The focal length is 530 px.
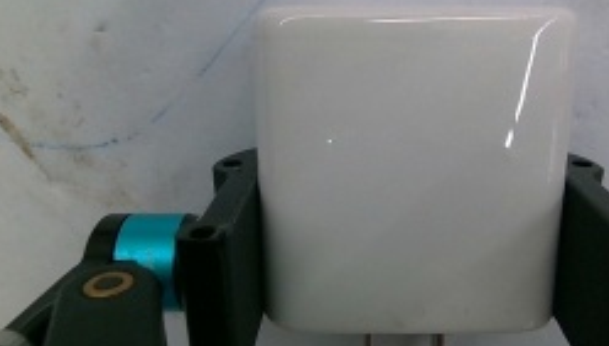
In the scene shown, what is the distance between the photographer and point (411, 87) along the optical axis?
0.07m

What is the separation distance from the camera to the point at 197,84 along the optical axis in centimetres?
10.3

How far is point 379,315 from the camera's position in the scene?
0.08 metres

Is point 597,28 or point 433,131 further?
point 597,28

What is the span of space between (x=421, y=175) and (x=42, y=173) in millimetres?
76

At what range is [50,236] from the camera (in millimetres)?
113

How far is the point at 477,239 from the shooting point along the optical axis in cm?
7.5

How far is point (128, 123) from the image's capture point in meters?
0.11

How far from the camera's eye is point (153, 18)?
101 millimetres

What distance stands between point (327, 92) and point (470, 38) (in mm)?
21

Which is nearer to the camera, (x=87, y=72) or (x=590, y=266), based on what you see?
(x=590, y=266)

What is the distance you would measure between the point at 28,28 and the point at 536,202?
0.09m

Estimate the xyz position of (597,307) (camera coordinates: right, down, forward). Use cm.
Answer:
(3.9, 1.8, 6.7)

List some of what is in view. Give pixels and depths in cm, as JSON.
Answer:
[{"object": "white plug adapter", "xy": [411, 168], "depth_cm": 7.4}]

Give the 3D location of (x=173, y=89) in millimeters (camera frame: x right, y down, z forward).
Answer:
(-24, -16, 104)

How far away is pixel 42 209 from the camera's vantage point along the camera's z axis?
111 mm

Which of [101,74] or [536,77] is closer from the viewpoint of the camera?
[536,77]
